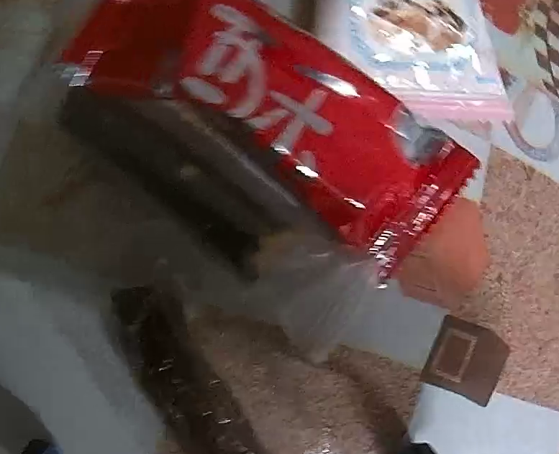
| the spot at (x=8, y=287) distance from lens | 4.0 inches |
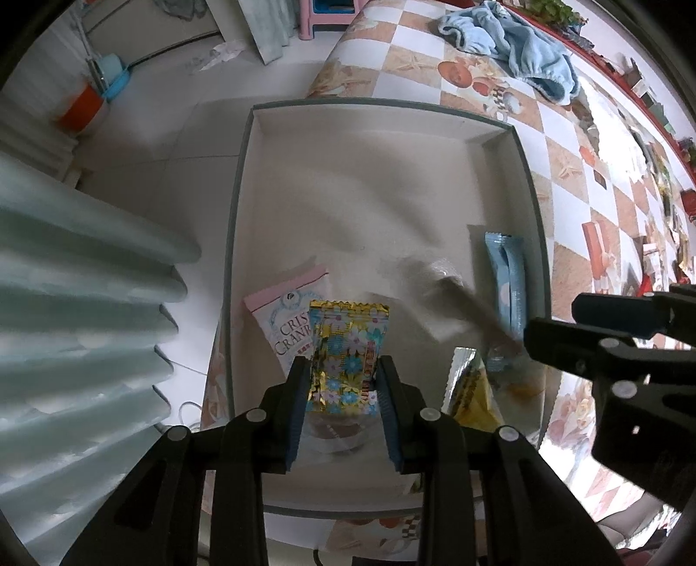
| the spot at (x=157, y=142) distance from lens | 32.5 inches |
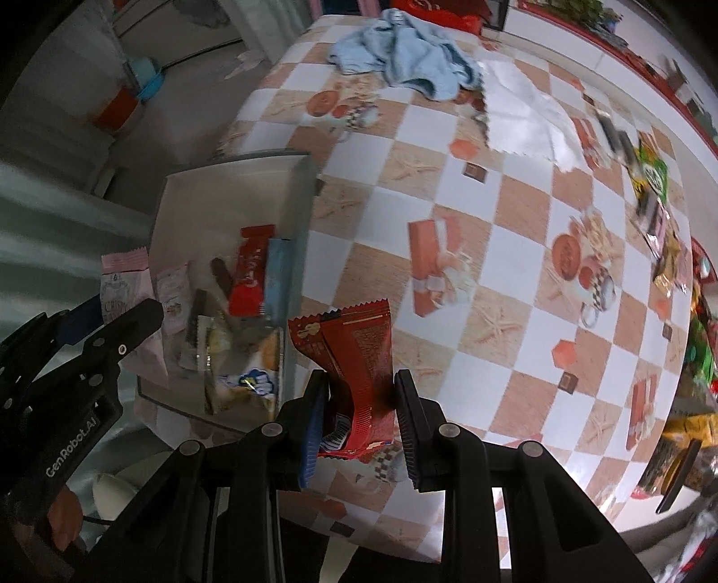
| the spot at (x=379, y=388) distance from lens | 4.1 inches |
